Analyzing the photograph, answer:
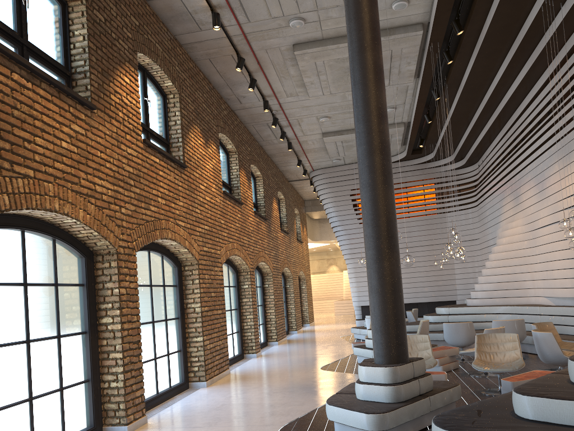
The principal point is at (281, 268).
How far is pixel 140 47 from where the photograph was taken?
7.20 metres

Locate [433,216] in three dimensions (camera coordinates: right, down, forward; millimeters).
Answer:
(5311, -1835, 17232)

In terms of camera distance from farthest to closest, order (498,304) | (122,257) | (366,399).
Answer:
(498,304)
(122,257)
(366,399)

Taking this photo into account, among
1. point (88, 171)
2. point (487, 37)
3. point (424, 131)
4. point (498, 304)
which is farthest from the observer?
point (424, 131)

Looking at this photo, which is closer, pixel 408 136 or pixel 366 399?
pixel 366 399

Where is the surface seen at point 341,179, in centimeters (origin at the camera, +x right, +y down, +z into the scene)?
(224, -330, 1834)

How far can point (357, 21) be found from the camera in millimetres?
5458

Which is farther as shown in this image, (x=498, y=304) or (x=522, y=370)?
(x=498, y=304)

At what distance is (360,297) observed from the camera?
18.5m

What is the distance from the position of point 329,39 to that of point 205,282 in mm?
5005

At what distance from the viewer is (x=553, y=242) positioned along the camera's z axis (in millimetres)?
9638

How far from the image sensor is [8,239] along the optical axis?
4766 millimetres

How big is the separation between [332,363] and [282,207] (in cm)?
964

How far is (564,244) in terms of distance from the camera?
363 inches

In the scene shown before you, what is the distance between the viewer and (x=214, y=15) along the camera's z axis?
7.78 meters

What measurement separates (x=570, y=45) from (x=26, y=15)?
806 centimetres

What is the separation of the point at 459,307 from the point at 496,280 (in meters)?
1.07

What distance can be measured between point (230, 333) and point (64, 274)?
21.0 ft

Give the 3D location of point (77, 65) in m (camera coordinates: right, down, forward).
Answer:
(-2.39, -2.38, 5.81)

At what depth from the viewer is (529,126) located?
1066cm

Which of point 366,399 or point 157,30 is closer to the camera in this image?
point 366,399

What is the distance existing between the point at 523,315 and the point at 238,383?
20.6ft

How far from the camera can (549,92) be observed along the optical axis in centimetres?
960
